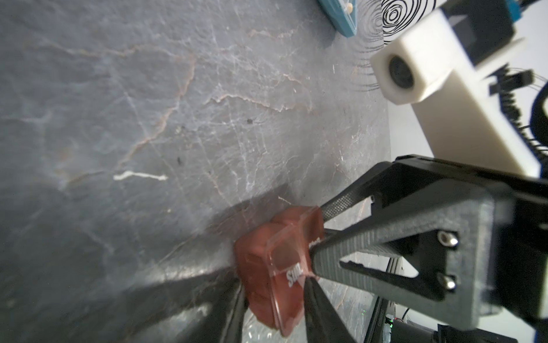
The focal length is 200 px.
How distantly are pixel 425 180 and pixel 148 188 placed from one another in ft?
0.459

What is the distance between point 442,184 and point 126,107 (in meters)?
0.133

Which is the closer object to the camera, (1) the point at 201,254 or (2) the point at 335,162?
(1) the point at 201,254

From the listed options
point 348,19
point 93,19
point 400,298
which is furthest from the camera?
point 348,19

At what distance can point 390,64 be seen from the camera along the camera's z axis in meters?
0.102

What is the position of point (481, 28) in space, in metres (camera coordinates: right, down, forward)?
(0.091, -0.059, 0.086)

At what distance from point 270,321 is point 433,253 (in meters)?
0.084

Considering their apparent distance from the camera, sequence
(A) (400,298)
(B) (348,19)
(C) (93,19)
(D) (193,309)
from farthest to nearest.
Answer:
(B) (348,19) > (A) (400,298) > (D) (193,309) > (C) (93,19)

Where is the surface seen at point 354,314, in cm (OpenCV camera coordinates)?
(9.4, 15.7, 22.9)

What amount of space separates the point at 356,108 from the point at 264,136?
0.195 m

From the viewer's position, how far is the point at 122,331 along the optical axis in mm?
61

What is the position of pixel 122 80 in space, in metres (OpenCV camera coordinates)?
(-0.049, -0.027, 0.062)

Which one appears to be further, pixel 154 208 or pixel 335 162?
pixel 335 162

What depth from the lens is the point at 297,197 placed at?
0.144 metres

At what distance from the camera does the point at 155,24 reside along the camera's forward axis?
70mm

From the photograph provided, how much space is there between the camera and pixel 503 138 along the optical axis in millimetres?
89

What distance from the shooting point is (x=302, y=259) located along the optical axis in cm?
10.5

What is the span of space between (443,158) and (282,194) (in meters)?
0.101

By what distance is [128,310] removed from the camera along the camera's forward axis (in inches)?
2.46

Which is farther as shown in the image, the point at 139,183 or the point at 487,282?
the point at 487,282

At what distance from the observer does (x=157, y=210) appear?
0.229ft

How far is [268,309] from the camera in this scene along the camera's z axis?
0.293 ft

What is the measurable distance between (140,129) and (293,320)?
101 millimetres
